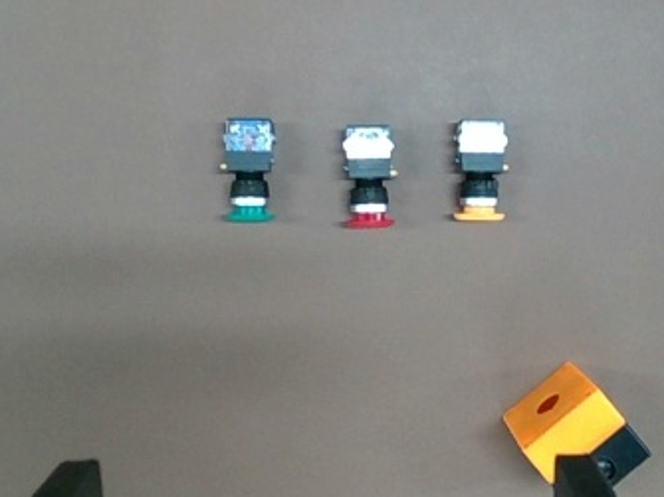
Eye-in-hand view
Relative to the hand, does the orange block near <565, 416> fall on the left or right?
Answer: right
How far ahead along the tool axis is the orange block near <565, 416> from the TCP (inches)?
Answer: roughly 14.5 inches
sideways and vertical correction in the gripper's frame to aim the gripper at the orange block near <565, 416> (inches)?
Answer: right 5.8 inches; down 5.7 inches
